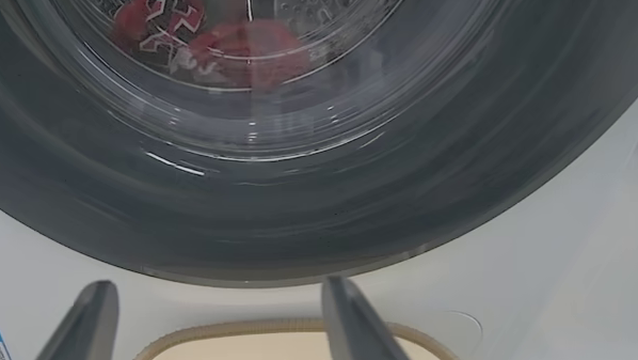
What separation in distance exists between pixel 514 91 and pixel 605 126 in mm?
54

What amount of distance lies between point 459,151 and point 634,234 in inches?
26.03

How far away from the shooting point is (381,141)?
0.337 meters

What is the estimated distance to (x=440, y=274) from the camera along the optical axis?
44.2 centimetres

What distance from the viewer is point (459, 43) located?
1.109 feet

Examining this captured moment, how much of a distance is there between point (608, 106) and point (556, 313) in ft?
1.467

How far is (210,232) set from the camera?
1.047ft

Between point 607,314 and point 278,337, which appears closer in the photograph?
point 278,337

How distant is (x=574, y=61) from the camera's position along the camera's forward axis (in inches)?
12.06

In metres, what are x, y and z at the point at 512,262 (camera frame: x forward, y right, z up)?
(0.451, 0.151, -0.067)

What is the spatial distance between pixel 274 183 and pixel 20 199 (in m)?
0.154

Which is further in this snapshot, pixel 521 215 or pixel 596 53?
pixel 521 215

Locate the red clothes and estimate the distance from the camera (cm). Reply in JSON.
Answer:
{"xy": [211, 37], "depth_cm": 38.7}

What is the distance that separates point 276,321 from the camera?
1.422ft

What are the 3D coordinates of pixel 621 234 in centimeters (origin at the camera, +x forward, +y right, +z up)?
(85.9, 43.7, -8.3)

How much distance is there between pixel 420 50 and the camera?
13.51 inches

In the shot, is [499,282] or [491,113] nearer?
[491,113]

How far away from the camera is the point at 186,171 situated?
0.314m
